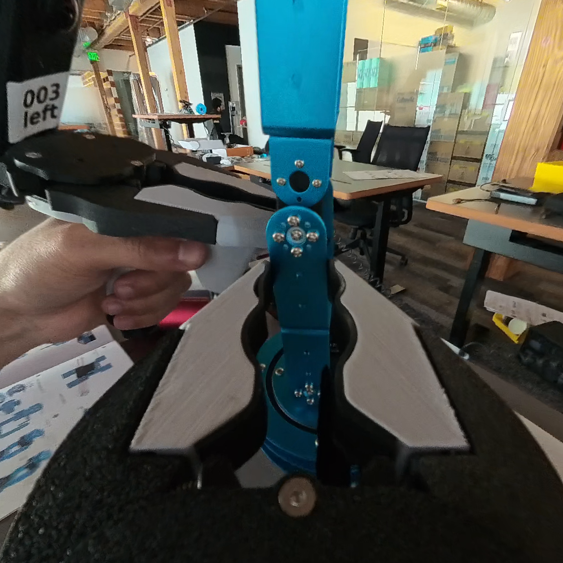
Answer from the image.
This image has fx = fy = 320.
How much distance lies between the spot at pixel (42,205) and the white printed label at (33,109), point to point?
I get 4.8cm.
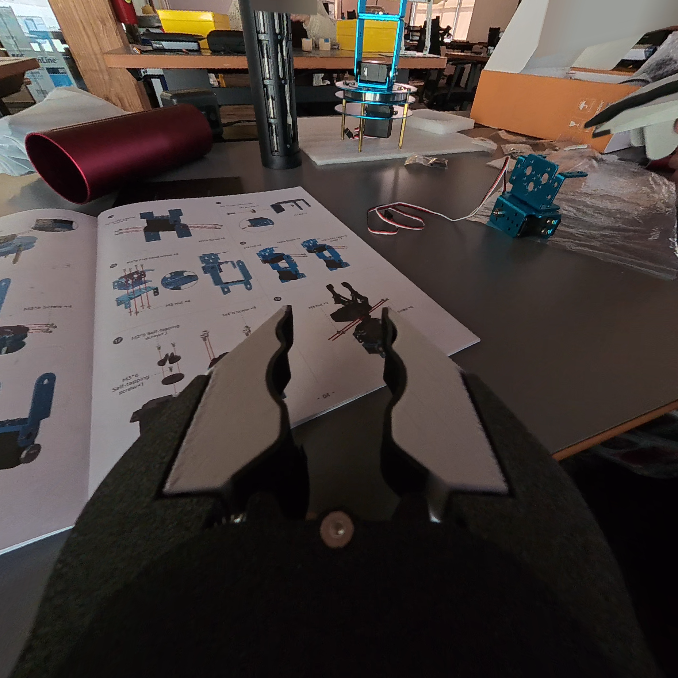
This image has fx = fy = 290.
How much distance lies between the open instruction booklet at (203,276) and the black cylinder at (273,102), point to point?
I get 27.2cm.
